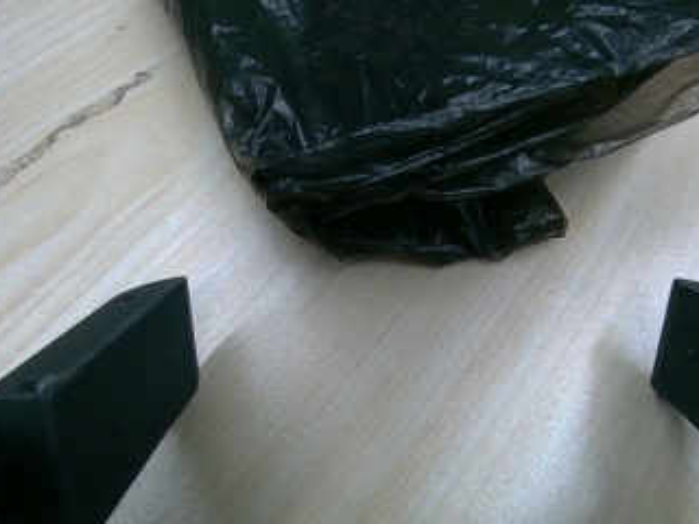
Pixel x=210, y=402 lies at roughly 10 cm from the camera.
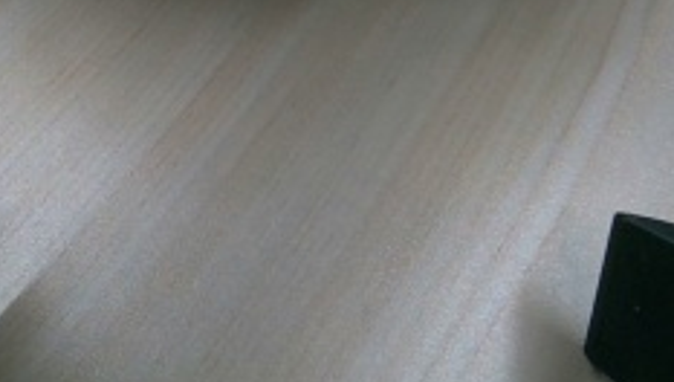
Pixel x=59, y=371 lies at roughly 9 cm from the camera.
